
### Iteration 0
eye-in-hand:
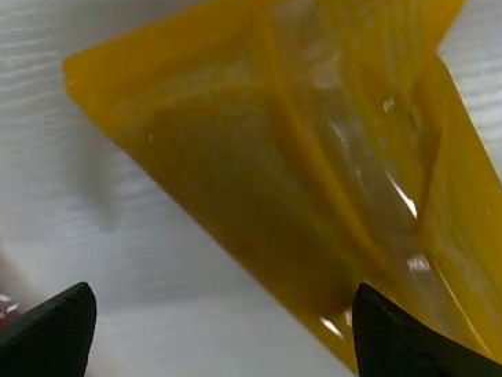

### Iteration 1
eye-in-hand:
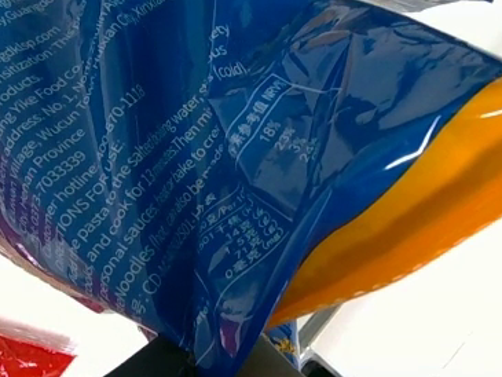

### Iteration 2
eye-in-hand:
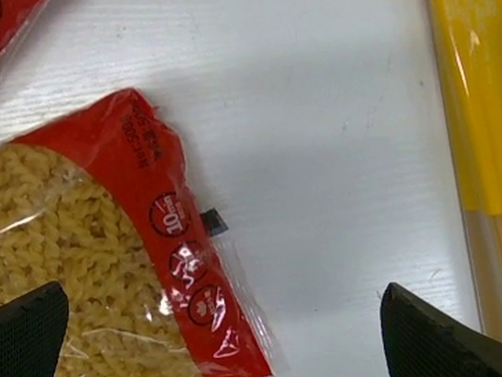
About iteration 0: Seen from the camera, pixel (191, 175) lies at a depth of 0.139 meters.
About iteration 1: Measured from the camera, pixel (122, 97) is 0.110 meters away.
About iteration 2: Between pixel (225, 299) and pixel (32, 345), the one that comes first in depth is pixel (32, 345).
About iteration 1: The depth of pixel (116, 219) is 0.102 meters.
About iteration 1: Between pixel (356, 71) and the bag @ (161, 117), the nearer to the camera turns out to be pixel (356, 71).
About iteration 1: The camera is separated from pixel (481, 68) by 0.077 meters.
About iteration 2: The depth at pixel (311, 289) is 0.317 meters.
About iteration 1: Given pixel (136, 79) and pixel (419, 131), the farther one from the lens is pixel (136, 79).
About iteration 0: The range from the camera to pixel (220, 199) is 0.142 meters.
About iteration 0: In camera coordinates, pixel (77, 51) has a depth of 0.136 meters.
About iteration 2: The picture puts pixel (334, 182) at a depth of 0.311 meters.
